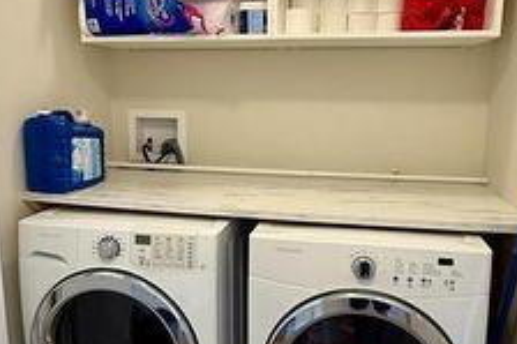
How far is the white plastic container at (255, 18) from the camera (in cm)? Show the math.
Edges: (253, 0), (253, 36)
Real size ≈ 12.0 cm
Size in pixels = 36 - 0 = 36 px
Focal length ≈ 490 px
Depth = focal length * real size / size in pixels = 490 * 12.0 / 36 = 163.3 cm
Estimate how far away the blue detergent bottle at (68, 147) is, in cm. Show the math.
Edges: (62, 109), (62, 194)
Real size ≈ 28.1 cm
Size in pixels = 194 - 109 = 85 px
Depth = focal length * real size / size in pixels = 490 * 28.1 / 85 = 162.0 cm
